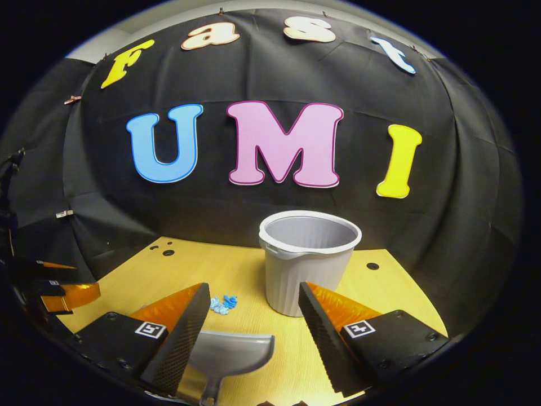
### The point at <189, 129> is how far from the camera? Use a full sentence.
The camera is separated from the point at <189, 129> by 54.0 cm.

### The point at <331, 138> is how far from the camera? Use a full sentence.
The camera is separated from the point at <331, 138> by 54.3 cm.

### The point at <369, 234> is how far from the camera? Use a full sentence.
The camera is separated from the point at <369, 234> by 66.7 cm.

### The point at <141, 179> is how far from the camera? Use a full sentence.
The camera is separated from the point at <141, 179> by 62.4 cm.

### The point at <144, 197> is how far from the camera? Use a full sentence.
The camera is separated from the point at <144, 197> by 66.1 cm.

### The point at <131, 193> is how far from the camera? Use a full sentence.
The camera is separated from the point at <131, 193> by 65.3 cm.

